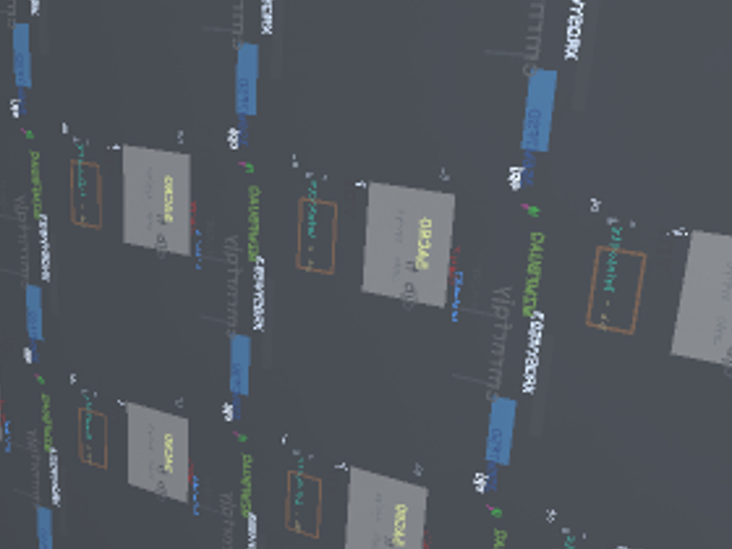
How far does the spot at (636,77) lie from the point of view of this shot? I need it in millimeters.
234

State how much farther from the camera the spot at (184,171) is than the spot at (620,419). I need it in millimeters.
41

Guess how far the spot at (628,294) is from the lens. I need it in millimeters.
244

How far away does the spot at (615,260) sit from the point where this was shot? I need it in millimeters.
244

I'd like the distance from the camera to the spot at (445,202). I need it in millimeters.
259

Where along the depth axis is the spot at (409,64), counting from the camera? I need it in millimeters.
256

